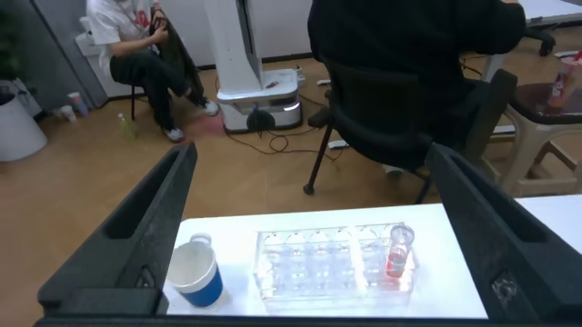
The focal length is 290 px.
Please tell me the depth of the blue-and-white cup at column 196, row 272 as seen from the camera. I need it in metres.
Answer: 0.45
The point at column 33, row 148 — depth, in metres?
Answer: 2.27
Looking at this photo, what's the depth of the point at column 407, row 179, in metres?
Answer: 1.62
Is the point at column 294, row 188 less than 2.4 meters out from the lens? (Y/N)
Answer: Y
What is the distance between the camera and the point at column 208, row 176, in metres?
Answer: 1.82
